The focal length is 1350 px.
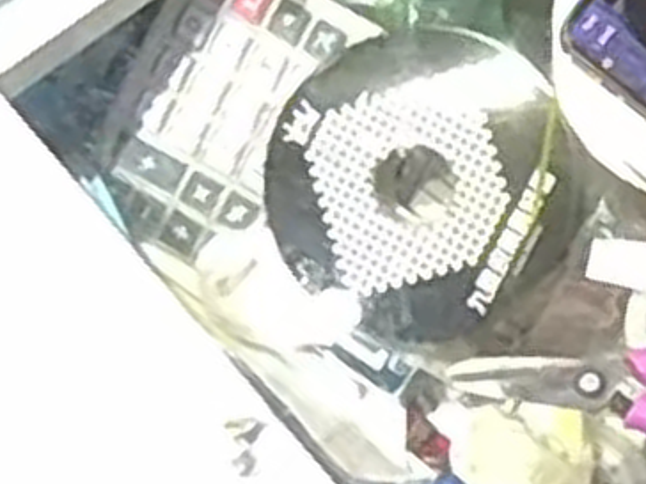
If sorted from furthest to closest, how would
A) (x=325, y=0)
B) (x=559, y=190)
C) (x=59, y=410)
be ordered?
(x=325, y=0) > (x=559, y=190) > (x=59, y=410)

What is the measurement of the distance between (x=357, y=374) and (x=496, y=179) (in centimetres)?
13.2

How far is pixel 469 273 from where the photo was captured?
2.019ft

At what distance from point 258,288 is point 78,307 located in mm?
137

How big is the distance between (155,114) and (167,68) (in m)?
0.02

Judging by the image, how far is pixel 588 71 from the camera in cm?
54.4

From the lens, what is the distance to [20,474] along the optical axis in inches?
20.27

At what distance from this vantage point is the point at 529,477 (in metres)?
0.63

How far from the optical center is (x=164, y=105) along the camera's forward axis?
680 millimetres

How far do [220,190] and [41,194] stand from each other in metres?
0.12

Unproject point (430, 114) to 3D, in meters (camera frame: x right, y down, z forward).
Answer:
(0.049, -0.059, 0.615)

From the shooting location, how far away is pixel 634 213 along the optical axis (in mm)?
603

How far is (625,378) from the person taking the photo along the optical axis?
1.711 feet

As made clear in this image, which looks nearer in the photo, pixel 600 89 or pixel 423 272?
pixel 600 89

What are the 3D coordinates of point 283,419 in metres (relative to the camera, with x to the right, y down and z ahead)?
(-0.016, 0.071, 0.548)

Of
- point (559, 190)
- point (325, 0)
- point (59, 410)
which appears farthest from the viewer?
point (325, 0)

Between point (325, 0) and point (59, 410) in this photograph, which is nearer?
point (59, 410)

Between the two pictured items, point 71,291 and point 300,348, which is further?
point 300,348

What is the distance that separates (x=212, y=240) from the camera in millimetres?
684

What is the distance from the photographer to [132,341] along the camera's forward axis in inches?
21.58

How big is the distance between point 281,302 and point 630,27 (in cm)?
23.3

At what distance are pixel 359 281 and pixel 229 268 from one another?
80 mm

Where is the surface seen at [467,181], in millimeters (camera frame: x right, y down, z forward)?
(66, -28, 611)
